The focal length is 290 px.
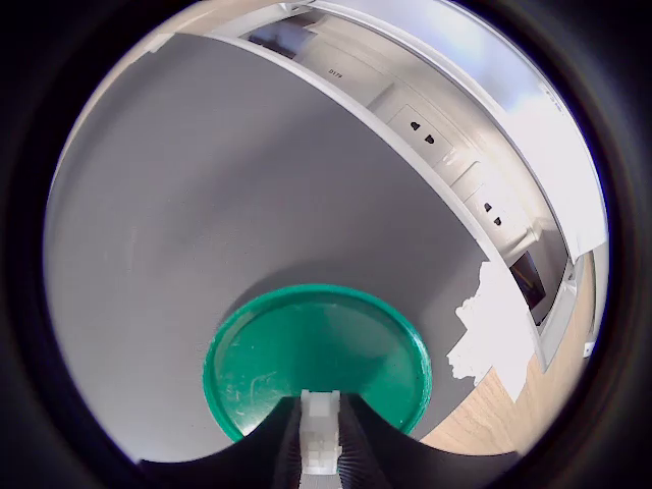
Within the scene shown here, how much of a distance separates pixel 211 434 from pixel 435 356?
0.10 metres

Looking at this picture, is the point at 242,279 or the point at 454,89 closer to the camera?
the point at 242,279

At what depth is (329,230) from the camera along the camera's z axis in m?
0.10

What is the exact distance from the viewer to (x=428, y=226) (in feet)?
0.33

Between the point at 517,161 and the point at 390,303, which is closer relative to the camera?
the point at 390,303

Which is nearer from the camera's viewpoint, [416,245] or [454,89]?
[416,245]

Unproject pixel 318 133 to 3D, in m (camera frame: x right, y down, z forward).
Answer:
(-0.004, -0.044, 0.099)

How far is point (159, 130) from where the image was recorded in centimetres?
9.4

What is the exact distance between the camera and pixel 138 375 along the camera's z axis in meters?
0.08

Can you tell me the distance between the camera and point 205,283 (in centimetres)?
9.2

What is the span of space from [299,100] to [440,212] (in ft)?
0.23

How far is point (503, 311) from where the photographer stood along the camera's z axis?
10.0 centimetres

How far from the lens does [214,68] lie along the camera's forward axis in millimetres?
99

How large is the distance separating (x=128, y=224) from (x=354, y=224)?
0.310 feet

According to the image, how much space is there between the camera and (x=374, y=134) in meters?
0.10

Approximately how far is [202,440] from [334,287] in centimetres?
9.8

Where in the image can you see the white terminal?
(319, 439)

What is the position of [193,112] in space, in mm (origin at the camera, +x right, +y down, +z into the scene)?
(-61, -63, 96)
